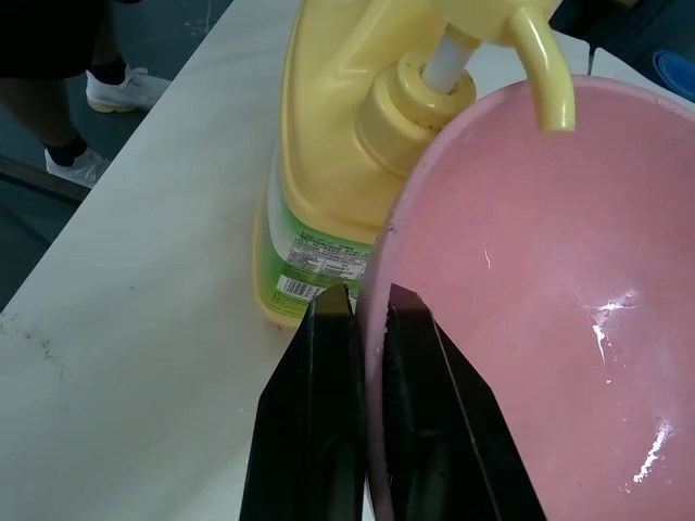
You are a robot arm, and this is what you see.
1. Depth to the surface at (188, 73), please. (Unit: m)
0.324 m
2. whether the surface at (101, 317) is farther from the viewer than the surface at (683, 206)
Yes or no?
yes
3. Distance from camera: which is greater, the surface at (323, 130) or the surface at (189, 253)?
the surface at (189, 253)
4. distance from camera to the surface at (680, 172)? (Unit: m)
0.118 m
5. I'd like the distance from the camera to the surface at (361, 79). (Unit: m)
0.135 m
6. How far apart, point to point, are the surface at (683, 206) and the surface at (323, 130)? (Unit: m)
0.111 m
